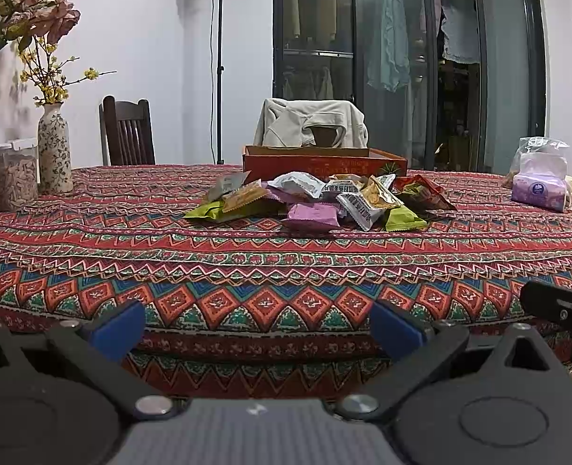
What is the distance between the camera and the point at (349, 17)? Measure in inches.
Depth: 82.2 in.
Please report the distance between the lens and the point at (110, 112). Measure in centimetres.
Depth: 98.7 cm.
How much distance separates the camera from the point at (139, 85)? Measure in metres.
Roughly 1.318 m.
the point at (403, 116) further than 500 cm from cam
no
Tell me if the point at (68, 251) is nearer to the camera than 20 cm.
no
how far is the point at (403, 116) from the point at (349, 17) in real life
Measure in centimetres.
Best guess: 85.1 cm.
